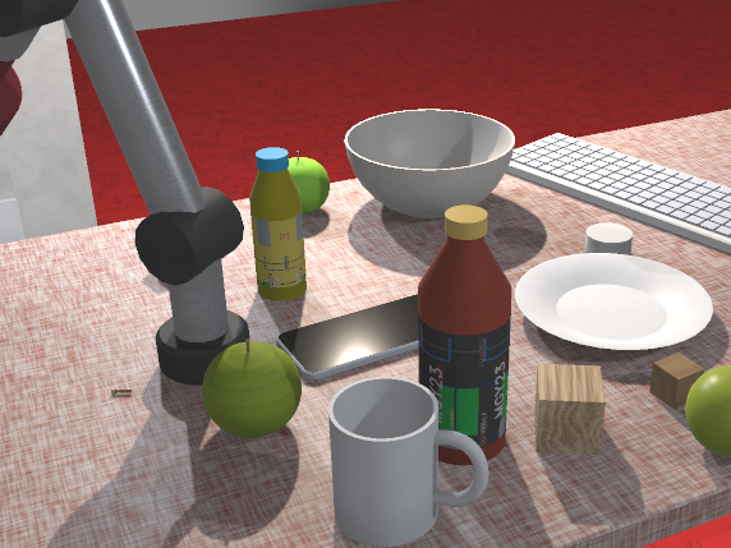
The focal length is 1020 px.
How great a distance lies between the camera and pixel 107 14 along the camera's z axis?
784mm

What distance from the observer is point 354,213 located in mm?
1179

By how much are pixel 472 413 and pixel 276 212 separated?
309mm

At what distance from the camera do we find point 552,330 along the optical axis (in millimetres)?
910

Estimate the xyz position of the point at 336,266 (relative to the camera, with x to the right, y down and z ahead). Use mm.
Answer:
(-30, -8, 1067)

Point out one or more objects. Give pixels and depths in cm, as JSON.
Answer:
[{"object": "block", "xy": [674, 378], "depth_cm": 81.8}]

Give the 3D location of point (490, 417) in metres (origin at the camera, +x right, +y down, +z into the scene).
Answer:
(0.093, 0.107, 0.760)

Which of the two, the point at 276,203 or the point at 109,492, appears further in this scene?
the point at 276,203

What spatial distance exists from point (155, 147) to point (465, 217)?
263mm

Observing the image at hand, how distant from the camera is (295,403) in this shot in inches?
31.49

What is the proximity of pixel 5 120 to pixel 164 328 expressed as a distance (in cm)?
21.9

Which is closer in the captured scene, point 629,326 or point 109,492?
point 109,492

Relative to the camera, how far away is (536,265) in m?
1.056

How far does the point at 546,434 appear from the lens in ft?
2.549

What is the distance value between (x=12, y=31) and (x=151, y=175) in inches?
5.73

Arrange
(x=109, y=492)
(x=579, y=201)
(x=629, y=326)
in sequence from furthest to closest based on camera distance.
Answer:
(x=579, y=201), (x=629, y=326), (x=109, y=492)

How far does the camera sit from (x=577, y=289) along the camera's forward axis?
1.000 m

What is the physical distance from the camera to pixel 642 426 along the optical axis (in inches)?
31.88
